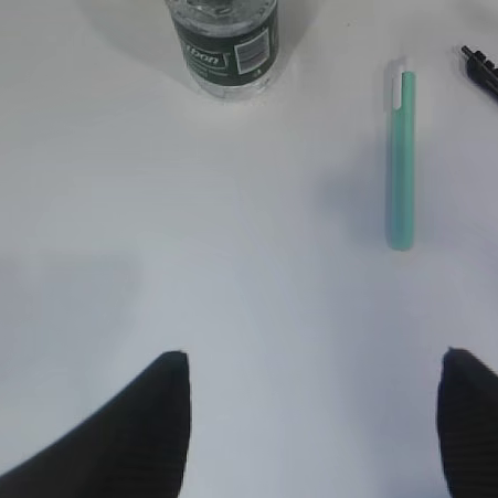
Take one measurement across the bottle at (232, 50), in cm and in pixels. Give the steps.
True size ≈ 5.4 cm
Opposite edges: (183, 50), (277, 50)
Apparent size = 277 − 183 = 94 px
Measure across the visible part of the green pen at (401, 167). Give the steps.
True size ≈ 12.9 cm
Opposite edges: (401, 250), (403, 62)
Apparent size = √((403 − 401)² + (250 − 62)²) = 188 px
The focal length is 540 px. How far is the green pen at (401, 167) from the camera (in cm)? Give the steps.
Distance from the camera = focal length × true size ÷ apparent size = 540 × 12.9 ÷ 188 = 37.1 cm
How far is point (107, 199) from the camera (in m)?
0.344
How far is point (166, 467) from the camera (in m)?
0.102
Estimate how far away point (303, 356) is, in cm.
33.2
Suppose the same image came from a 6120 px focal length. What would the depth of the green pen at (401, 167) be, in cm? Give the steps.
Distance from the camera = focal length × true size ÷ apparent size = 6120 × 12.9 ÷ 188 = 419.9 cm
